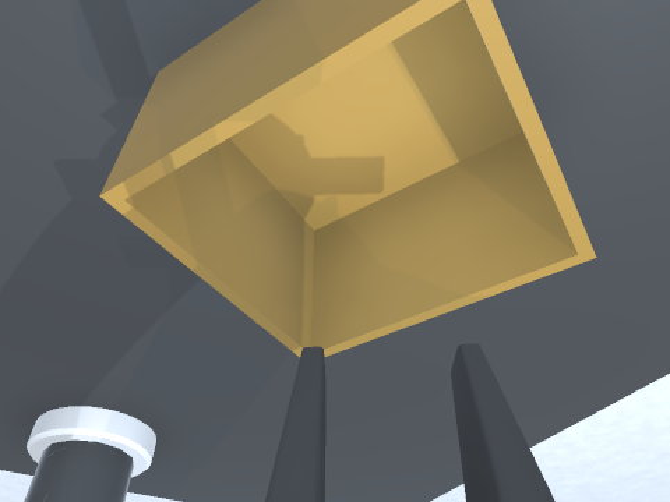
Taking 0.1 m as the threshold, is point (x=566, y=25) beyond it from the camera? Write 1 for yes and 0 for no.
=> 1
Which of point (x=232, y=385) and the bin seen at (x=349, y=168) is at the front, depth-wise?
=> Closer: the bin seen at (x=349, y=168)
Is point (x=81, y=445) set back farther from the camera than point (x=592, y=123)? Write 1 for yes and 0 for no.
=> 1
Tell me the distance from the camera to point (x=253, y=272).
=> Looks like 0.201 m.
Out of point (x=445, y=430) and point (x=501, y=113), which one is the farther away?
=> Point (x=445, y=430) is further.
